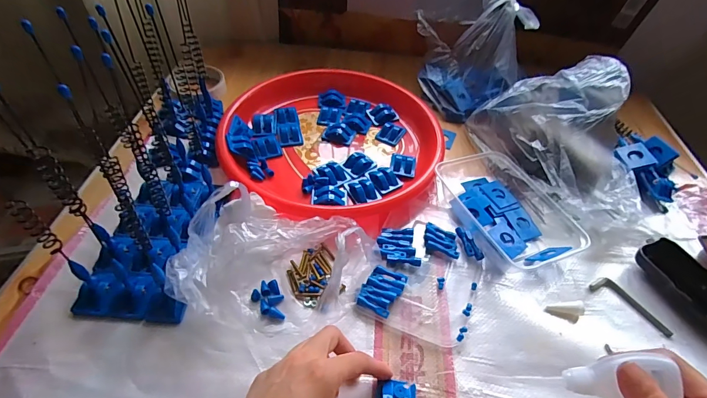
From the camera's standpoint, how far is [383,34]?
725 mm

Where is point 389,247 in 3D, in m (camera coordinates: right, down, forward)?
(0.040, 0.054, 0.423)

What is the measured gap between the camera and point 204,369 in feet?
1.083

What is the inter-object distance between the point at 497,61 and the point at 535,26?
0.261ft

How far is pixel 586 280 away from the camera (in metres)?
0.421

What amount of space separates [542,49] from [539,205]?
400 millimetres

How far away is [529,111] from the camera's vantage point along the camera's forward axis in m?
0.560

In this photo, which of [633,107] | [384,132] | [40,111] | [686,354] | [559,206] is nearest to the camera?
[686,354]

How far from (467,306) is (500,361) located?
5.7cm

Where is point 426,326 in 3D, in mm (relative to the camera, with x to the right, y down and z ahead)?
(71, 125, 372)

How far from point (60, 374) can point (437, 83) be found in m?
0.593

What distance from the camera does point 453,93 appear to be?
1.990 feet

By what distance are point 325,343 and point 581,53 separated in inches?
27.99

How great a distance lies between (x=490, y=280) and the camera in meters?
0.412

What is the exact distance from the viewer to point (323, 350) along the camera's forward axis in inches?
12.00

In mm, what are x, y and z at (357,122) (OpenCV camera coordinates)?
(6, -115, 567)

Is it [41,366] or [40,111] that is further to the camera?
[40,111]

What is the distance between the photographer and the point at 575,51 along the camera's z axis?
0.704 metres

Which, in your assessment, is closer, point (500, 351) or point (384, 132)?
point (500, 351)

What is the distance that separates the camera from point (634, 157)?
51.8cm

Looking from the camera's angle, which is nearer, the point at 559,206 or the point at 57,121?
the point at 559,206

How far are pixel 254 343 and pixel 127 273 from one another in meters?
0.140

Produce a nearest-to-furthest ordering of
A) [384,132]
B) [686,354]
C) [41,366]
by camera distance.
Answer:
[41,366] < [686,354] < [384,132]
